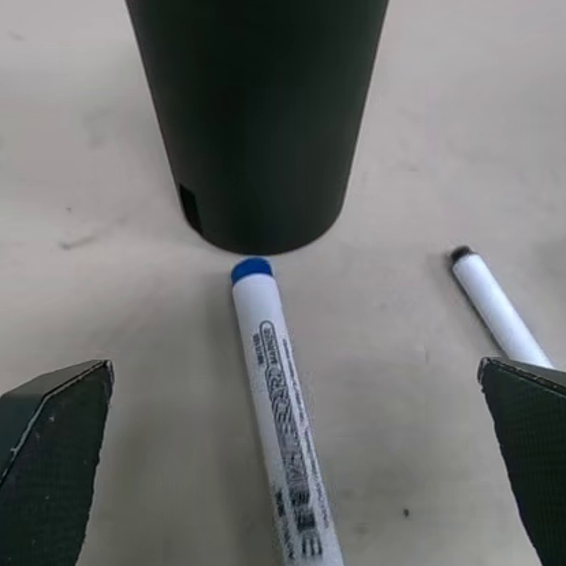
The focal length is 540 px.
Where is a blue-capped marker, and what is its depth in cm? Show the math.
Pixel: (285, 458)
Edge pixels: (264, 465), (316, 454)
Span in pixels = sqrt((316 - 264)^2 + (465 - 454)^2) = 53 px
True span ≈ 1.2 cm
Depth = focal length * true span / span in pixels = 540 * 1.2 / 53 = 12.2 cm
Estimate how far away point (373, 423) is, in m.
0.133
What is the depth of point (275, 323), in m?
0.137
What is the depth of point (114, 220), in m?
0.172
